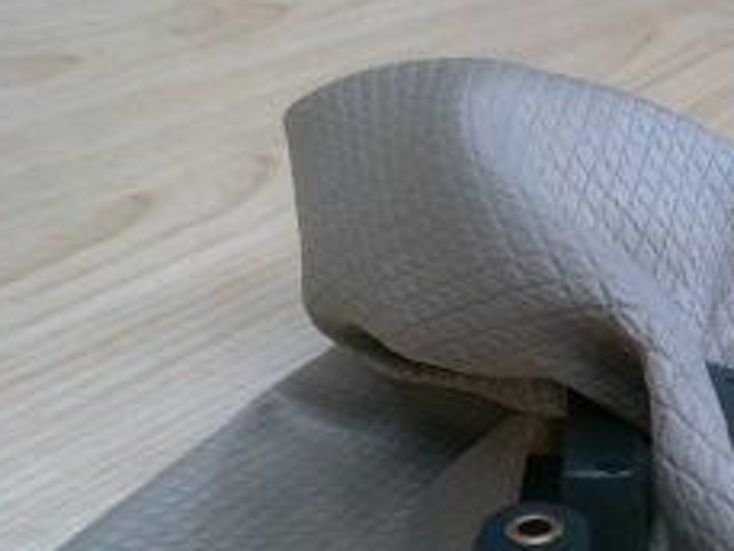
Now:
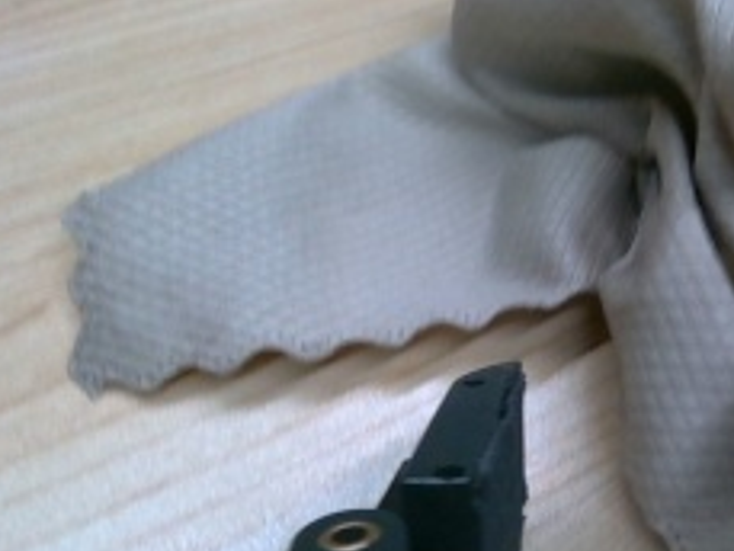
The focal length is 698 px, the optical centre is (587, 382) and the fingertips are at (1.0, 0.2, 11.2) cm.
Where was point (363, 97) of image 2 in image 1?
[289, 421]
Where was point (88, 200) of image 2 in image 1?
out of view
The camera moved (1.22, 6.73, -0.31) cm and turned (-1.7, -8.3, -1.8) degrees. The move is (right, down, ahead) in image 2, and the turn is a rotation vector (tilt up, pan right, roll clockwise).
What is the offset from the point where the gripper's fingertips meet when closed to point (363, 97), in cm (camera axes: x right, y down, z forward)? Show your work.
Match in image 1: (289, 421)
Lens distortion: small
With the camera's turn undone = (289, 421) rotated by (1.7, 8.3, 1.8) degrees = (402, 391)
Shift in y = 391 - 97 = 294 px
Pixels from centre = 391 - 382 = 9 px
Depth = (focal length * move down - pixels from centre * move ahead) / shift = (698 * 6.73 - 9 * (-0.31)) / 294 = (4697.54 - (-2.79)) / 294 = 4700.33 / 294 = 16.0 cm
Right of the camera = (x - centre x) * depth / focal length = (363 - 587) * 16.0 / 698 = -5.1 cm
Down from the camera = (y - centre y) * depth / focal length = (97 - 382) * 16.0 / 698 = -6.5 cm
From the fingertips = (right, down, depth) - fingertips = (-5.1, -6.5, 16.0) - (1.0, 0.2, 11.2) = (-6.1, -6.7, 4.8) cm
Would closing now pinch that exact spot? no
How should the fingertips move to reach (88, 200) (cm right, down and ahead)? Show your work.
Match in image 1: out of view, so can't triangulate
Depth by eye ~ 13.5 cm
Right of the camera ~ -9.8 cm
Down from the camera ~ -3.6 cm
From the fingertips = (right, down, depth) - fingertips = (-9.8, -3.6, 13.5) - (1.0, 0.2, 11.2) = (-10.8, -3.8, 2.3) cm
Would closing now pinch that exact spot? no
